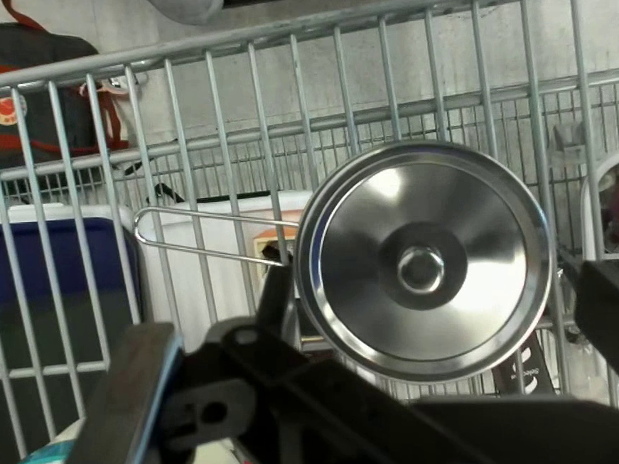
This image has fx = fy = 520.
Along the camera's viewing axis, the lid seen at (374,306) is 23 centimeters out.
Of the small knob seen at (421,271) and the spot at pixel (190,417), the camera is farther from the small knob seen at (421,271).
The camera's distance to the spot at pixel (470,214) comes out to 22 centimeters.
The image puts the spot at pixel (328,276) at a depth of 23 centimeters.
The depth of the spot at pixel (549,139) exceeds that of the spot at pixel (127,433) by 70 centimeters.
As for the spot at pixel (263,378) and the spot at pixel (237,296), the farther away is the spot at pixel (237,296).
